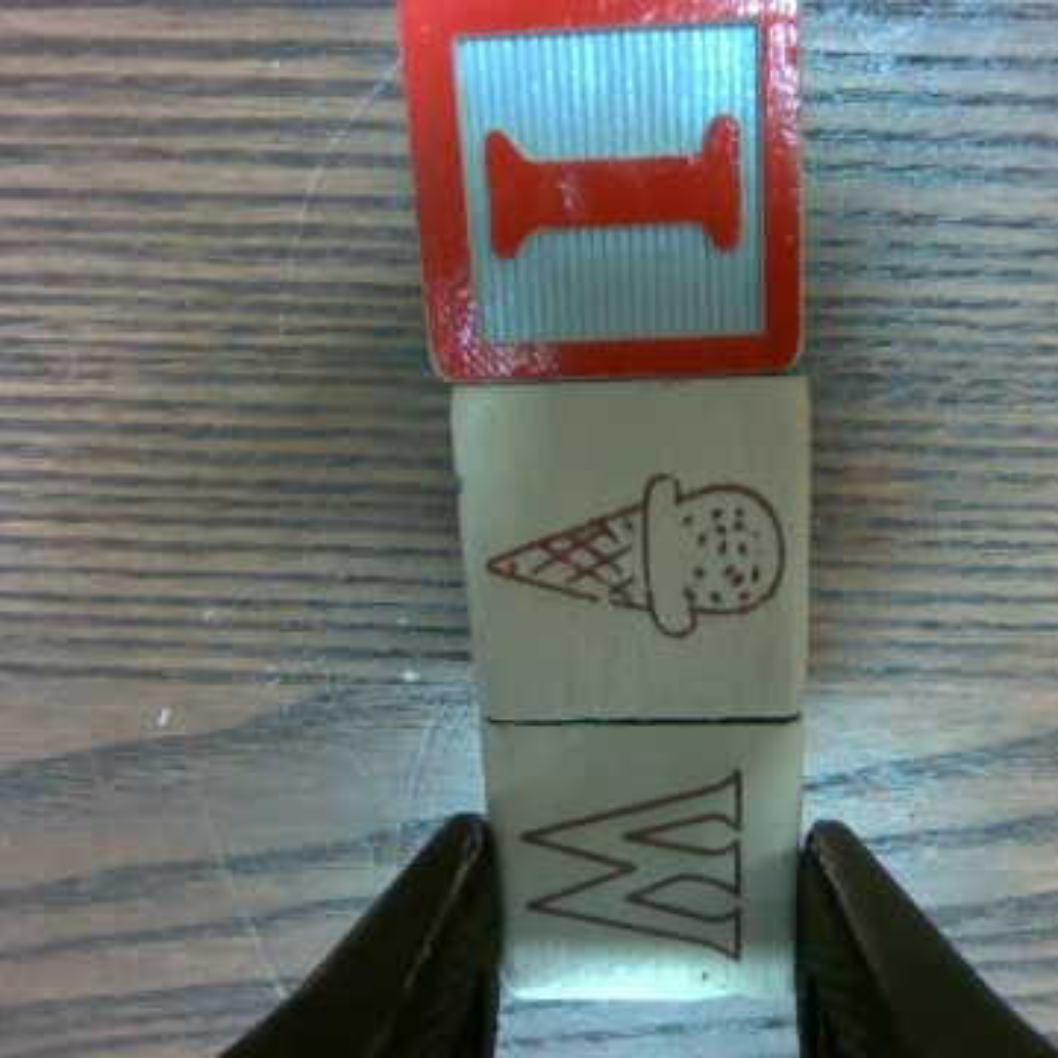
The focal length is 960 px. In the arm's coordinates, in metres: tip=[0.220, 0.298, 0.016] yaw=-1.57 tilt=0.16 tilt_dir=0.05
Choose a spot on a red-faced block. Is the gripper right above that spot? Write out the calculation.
Red-faced block: at (601, 107)
Going straight down, the gripper lands at: (645, 874)
Gap right in the picture: about -0.004 m
Gap up in the picture: about 0.070 m
Picture right, in the arm's axes = (cos(yaw), sin(yaw)) = (cos(-1.57), sin(-1.57)) = (0.001, -1.000)
Picture up, in the arm's axes = (-sin(yaw), cos(yaw)) = (1.000, 0.001)
Move = gap right * picture right + gap up * picture up = -0.004 * (0.001, -1.000) + 0.070 * (1.000, 0.001) = (0.070, 0.004) m
New position = tip + move = (0.220, 0.298) + (0.070, 0.004) = (0.290, 0.302) m
Distance to move = sqrt(0.070^2 + 0.004^2) = 0.070 m
Lined up (within 0.02 m)? 0.070 >= 0.02, so no
